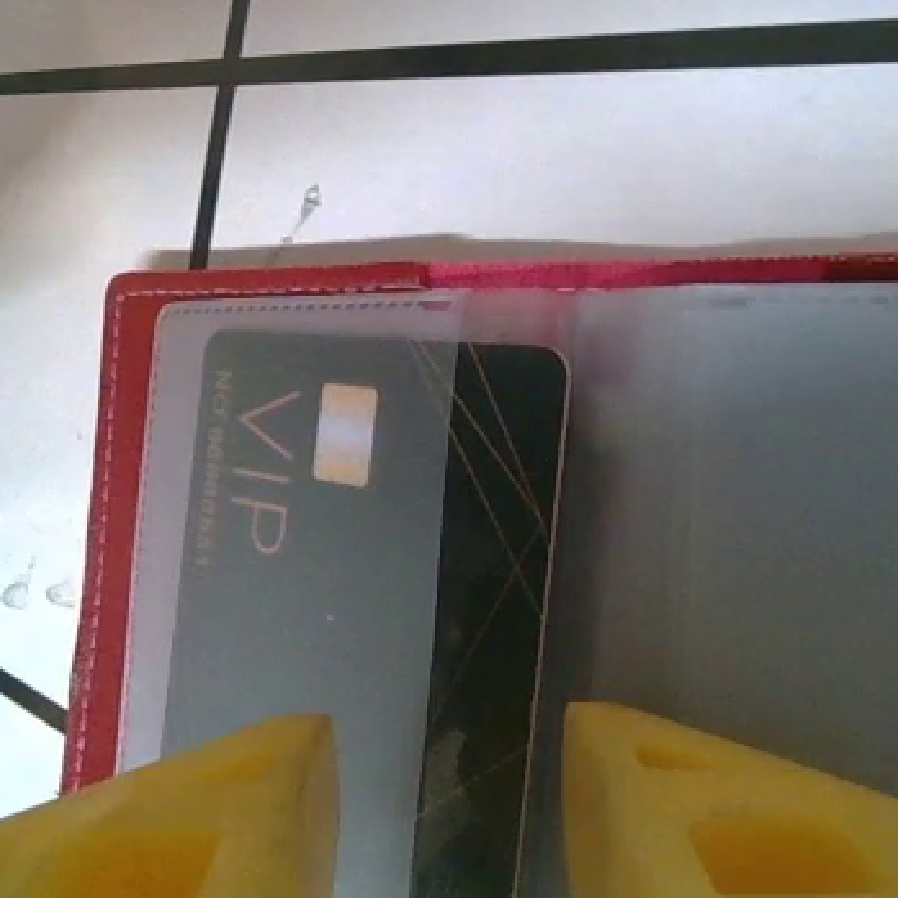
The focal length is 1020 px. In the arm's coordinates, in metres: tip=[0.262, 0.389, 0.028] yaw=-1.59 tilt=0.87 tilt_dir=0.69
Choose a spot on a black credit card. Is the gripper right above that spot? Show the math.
Black credit card: at (351, 585)
Where the gripper would land: (509, 746)
Offset right in the picture ~ -0.020 m
Offset up in the picture ~ 0.016 m
Picture right, in the arm's axes = (cos(yaw), sin(yaw)) = (cos(-1.59), sin(-1.59)) = (-0.019, -1.000)
Picture up, in the arm's axes = (-sin(yaw), cos(yaw)) = (1.000, -0.019)
Move = offset right * picture right + offset up * picture up = -0.020 * (-0.019, -1.000) + 0.016 * (1.000, -0.019) = (0.016, 0.020) m
Goal = tip + move = (0.262, 0.389) + (0.016, 0.020) = (0.278, 0.409) m
Distance to move = sqrt(0.016**2 + 0.020**2) = 0.026 m
Lined up (within 0.02 m)? 0.026 >= 0.02, so no
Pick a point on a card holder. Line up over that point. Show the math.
Card holder: at (132, 531)
Where the gripper would land: (509, 746)
Offset right in the picture ~ -0.060 m
Offset up in the picture ~ 0.022 m
Picture right, in the arm's axes = (cos(yaw), sin(yaw)) = (cos(-1.59), sin(-1.59)) = (-0.019, -1.000)
Picture up, in the arm's axes = (-sin(yaw), cos(yaw)) = (1.000, -0.019)
Move = offset right * picture right + offset up * picture up = -0.060 * (-0.019, -1.000) + 0.022 * (1.000, -0.019) = (0.023, 0.060) m
Goal = tip + move = (0.262, 0.389) + (0.023, 0.060) = (0.285, 0.449) m
Distance to move = sqrt(0.023**2 + 0.060**2) = 0.064 m
Lined up before moving (within 0.02 m)? 0.064 >= 0.02, so no
